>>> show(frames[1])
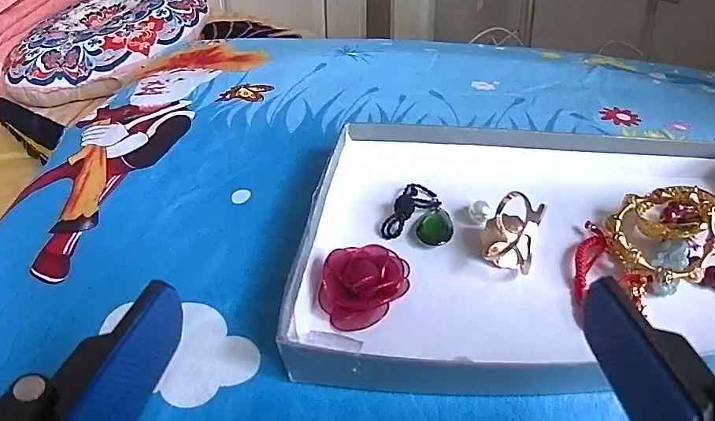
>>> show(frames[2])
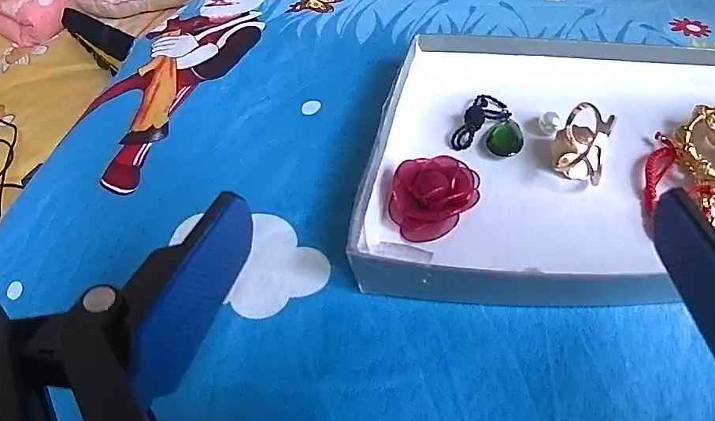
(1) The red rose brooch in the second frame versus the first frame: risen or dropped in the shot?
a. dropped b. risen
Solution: b
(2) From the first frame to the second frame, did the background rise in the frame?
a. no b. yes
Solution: b
